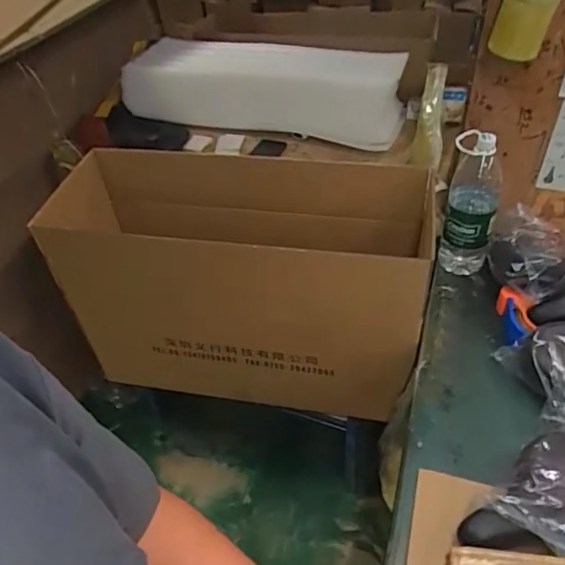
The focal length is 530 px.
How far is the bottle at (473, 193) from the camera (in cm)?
113.0
